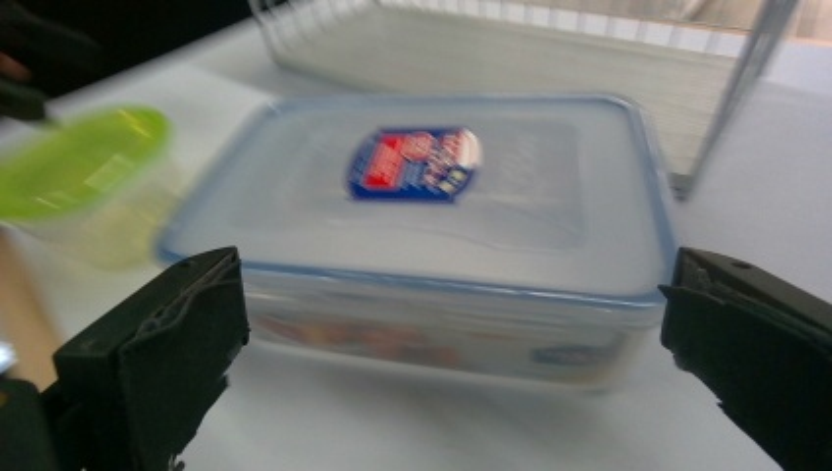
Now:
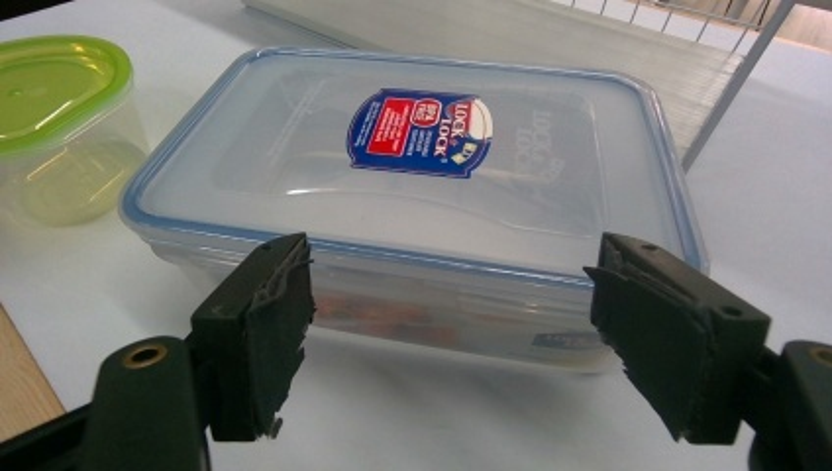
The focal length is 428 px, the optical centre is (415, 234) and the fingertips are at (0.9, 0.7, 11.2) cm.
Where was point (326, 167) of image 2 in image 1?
[328, 203]
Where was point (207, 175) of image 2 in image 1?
[225, 217]
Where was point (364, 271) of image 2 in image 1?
[357, 296]
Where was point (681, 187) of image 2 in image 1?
[667, 199]
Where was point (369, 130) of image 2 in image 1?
[366, 166]
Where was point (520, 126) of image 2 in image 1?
[506, 152]
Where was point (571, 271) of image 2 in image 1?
[557, 286]
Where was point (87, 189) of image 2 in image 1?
[133, 236]
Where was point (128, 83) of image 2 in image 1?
[169, 142]
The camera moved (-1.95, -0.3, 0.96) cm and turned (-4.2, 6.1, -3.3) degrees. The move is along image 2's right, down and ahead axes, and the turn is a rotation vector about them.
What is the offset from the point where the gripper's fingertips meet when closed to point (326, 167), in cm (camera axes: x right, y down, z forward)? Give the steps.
Match in image 1: (328, 203)
Lens distortion: small
Without the rotation = (328, 203) rotated by (4.2, -6.1, 3.3) degrees = (281, 163)
Shift in x = 281 − 326 = -45 px
Pixels from centre = 281 − 415 = -134 px
Depth = (focal length × move right − pixels from centre × move ahead) ÷ shift = (428 × (-1.95) − (-134) × 0.96) ÷ (-45) = (-834.6 − (-128.64)) ÷ (-45) = -705.96 ÷ (-45) = 15.7 cm
Right of the camera = (x − centre x) × depth ÷ focal length = (326 − 415) × 15.7 ÷ 428 = -3.3 cm
Down from the camera = (y − centre y) × depth ÷ focal length = (167 − 234) × 15.7 ÷ 428 = -2.5 cm
Offset = (right, down, depth) − fingertips = (-3.3, -2.5, 15.7) − (0.9, 0.7, 11.2) = (-4.2, -3.2, 4.5) cm
If I closed now, would that point be between the fingertips? no
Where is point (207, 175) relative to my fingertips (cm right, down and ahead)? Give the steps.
Match in image 1: (225, 217)
Lens distortion: small
Without the rotation = (225, 217) rotated by (4.2, -6.1, 3.3) degrees = (168, 171)
Shift in x = 168 − 207 = -39 px
Pixels from centre = 168 − 415 = -247 px
Depth = (focal length × move right − pixels from centre × move ahead) ÷ shift = (428 × (-1.95) − (-247) × 0.96) ÷ (-39) = (-834.6 − (-237.12)) ÷ (-39) = -597.48 ÷ (-39) = 15.3 cm
Right of the camera = (x − centre x) × depth ÷ focal length = (207 − 415) × 15.3 ÷ 428 = -7.4 cm
Down from the camera = (y − centre y) × depth ÷ focal length = (175 − 234) × 15.3 ÷ 428 = -2.1 cm
Offset = (right, down, depth) − fingertips = (-7.4, -2.1, 15.3) − (0.9, 0.7, 11.2) = (-8.3, -2.8, 4.1) cm
If I closed now, would that point be between the fingertips? no
